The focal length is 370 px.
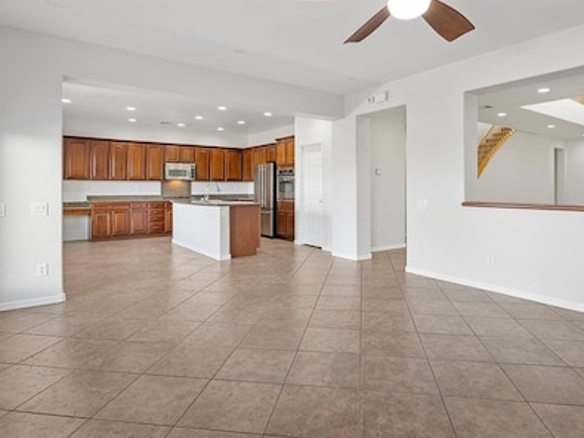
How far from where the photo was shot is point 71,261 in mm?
6242

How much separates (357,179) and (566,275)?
311 centimetres

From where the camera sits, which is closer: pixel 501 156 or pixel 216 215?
pixel 216 215

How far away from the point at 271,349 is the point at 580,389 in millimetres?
1967

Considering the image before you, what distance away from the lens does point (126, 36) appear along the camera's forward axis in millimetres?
3748

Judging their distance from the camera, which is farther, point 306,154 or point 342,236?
point 306,154

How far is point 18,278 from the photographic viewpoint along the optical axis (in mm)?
3840

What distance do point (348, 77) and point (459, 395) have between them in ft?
13.6

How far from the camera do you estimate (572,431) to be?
185 centimetres

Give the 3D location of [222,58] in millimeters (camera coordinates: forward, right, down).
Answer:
(4321, -819, -1939)

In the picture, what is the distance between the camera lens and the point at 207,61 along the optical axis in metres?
4.45

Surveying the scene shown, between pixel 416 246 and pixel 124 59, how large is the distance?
169 inches

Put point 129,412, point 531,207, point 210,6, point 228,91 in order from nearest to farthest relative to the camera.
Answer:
point 129,412 < point 210,6 < point 531,207 < point 228,91

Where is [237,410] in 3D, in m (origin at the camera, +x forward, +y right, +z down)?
(2.11, -0.28, 1.01)

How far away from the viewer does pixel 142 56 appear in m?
4.27

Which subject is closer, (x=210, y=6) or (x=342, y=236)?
(x=210, y=6)

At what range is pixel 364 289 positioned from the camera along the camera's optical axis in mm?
4398

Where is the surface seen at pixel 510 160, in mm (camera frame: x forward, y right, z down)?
(8751, 5457, -1475)

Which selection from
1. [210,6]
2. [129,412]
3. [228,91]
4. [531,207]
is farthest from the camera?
[228,91]

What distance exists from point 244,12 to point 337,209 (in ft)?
12.4

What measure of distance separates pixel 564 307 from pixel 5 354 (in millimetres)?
4806

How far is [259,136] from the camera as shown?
1020cm

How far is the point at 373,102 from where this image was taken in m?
5.48
